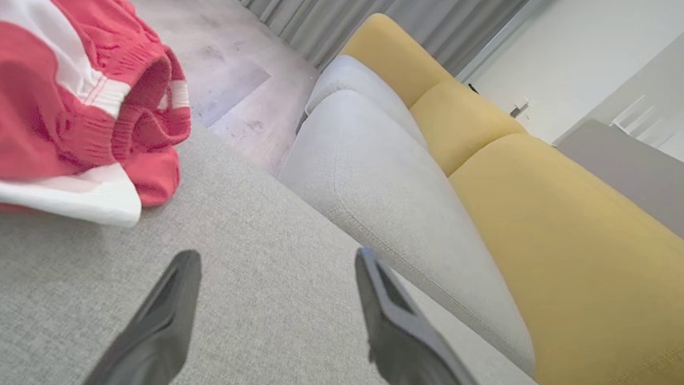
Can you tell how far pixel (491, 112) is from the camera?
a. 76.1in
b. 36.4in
a.
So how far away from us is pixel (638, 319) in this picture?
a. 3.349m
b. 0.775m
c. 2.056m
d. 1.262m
b.
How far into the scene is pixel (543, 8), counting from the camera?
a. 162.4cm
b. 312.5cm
b.
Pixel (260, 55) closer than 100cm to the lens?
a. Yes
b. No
b.
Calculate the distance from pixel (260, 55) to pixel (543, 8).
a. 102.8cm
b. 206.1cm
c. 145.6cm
b.
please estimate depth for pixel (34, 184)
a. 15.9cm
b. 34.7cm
a.
